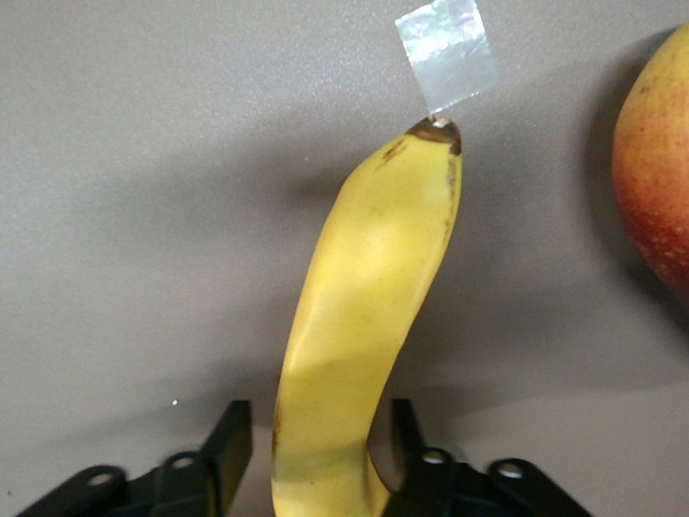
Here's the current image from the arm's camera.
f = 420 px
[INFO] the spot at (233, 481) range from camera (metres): 0.13
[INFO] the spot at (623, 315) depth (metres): 0.15
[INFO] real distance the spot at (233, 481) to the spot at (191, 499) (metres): 0.05
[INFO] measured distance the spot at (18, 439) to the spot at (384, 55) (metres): 0.21
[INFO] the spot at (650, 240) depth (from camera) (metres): 0.11
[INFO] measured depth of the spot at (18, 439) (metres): 0.17
